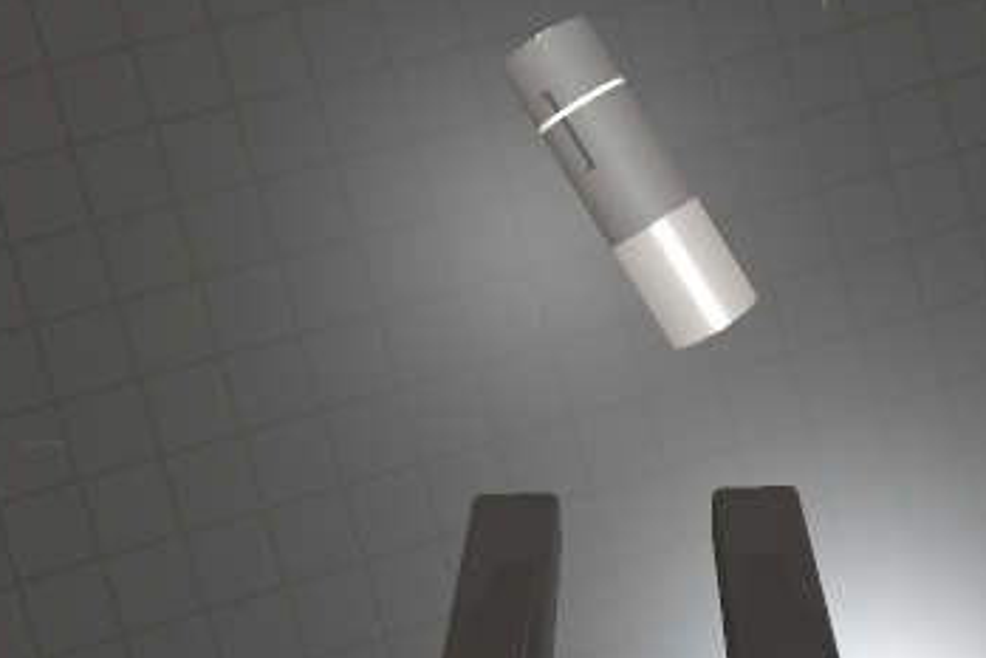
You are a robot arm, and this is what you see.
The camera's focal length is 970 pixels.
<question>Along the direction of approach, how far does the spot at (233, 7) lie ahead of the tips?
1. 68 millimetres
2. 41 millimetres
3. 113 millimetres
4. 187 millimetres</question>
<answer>3</answer>
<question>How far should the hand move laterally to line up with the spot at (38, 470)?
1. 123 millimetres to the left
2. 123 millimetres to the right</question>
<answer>1</answer>
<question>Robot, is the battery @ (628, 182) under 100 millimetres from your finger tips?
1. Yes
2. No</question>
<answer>1</answer>
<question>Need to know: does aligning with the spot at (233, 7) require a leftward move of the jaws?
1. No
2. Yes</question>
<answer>2</answer>
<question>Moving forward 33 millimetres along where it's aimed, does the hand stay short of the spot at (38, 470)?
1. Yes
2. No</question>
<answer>1</answer>
